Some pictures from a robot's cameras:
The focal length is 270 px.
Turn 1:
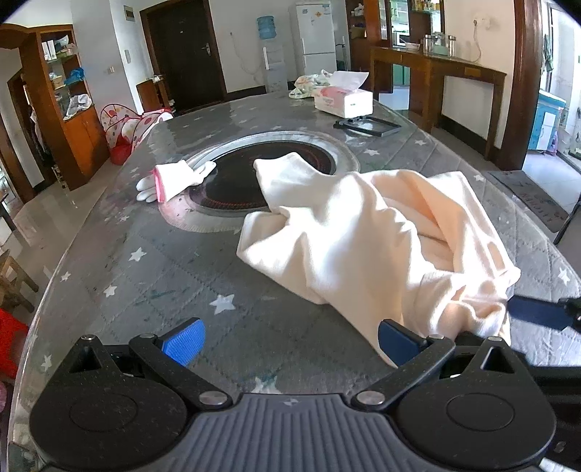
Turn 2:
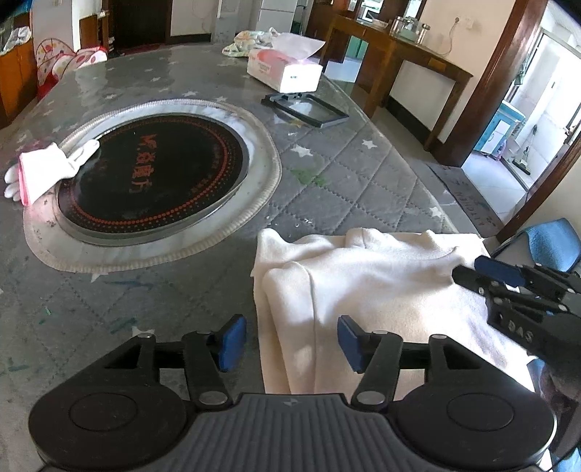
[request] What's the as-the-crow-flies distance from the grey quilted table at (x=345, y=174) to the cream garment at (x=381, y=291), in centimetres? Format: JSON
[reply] {"estimate_cm": 16.4}
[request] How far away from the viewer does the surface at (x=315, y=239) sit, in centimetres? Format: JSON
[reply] {"estimate_cm": 20.1}
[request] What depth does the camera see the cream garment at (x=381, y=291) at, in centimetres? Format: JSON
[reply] {"estimate_cm": 18.7}
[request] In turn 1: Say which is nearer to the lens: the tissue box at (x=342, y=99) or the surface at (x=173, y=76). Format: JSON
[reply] {"estimate": "tissue box at (x=342, y=99)"}
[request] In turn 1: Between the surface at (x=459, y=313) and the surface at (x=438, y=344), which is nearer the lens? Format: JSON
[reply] {"estimate": "surface at (x=438, y=344)"}
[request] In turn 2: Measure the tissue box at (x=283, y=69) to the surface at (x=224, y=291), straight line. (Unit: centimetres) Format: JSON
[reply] {"estimate_cm": 37.3}
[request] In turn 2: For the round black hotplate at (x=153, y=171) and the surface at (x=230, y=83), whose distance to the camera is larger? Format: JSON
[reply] {"estimate": "surface at (x=230, y=83)"}
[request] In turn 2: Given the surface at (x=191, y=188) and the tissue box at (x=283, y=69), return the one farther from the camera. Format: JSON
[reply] {"estimate": "tissue box at (x=283, y=69)"}
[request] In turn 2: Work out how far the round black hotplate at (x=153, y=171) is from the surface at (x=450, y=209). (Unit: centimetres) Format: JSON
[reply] {"estimate_cm": 171.0}
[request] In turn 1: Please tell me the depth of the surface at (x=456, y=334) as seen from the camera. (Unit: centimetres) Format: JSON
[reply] {"estimate_cm": 15.0}
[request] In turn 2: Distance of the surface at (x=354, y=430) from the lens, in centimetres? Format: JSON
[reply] {"estimate_cm": 4.8}
